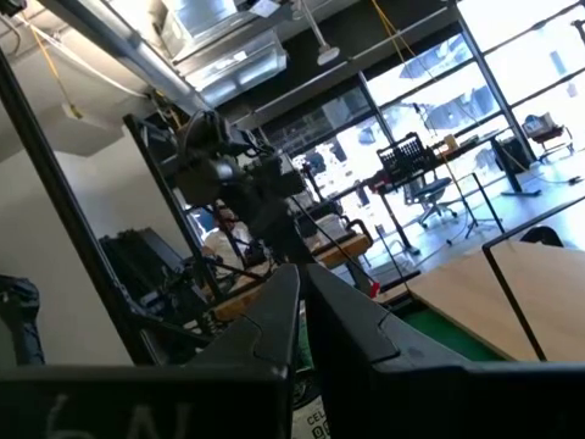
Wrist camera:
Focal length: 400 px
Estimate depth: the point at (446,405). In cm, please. 4.1 centimetres.
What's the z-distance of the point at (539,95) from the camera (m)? 4.104 metres.
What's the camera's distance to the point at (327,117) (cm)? 435.4 centimetres.
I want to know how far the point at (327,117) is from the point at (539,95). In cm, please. 214.2 centimetres.
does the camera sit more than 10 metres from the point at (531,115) No.
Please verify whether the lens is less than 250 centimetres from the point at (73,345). No.
